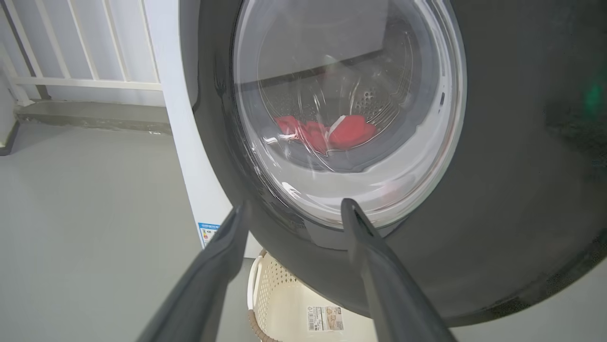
[request] If I'm looking through this camera, how far away is the spot at pixel column 83, row 55?
[a] 315 centimeters [b] 100 centimeters [c] 177 centimeters
[reply] b
[request] If I'm looking through this camera, how far away is the spot at pixel column 358, row 328?
[a] 158 centimeters [b] 86 centimeters [c] 26 centimeters [d] 47 centimeters
[reply] d
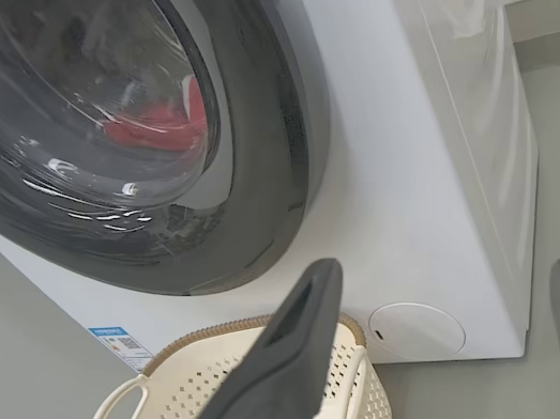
[request] If I'm looking through this camera, how far away is the spot at pixel column 47, row 184?
[a] 59 centimeters [b] 116 centimeters
[reply] a
[request] If I'm looking through this camera, how far away is the spot at pixel column 228, row 0?
[a] 32 centimeters [b] 51 centimeters
[reply] a
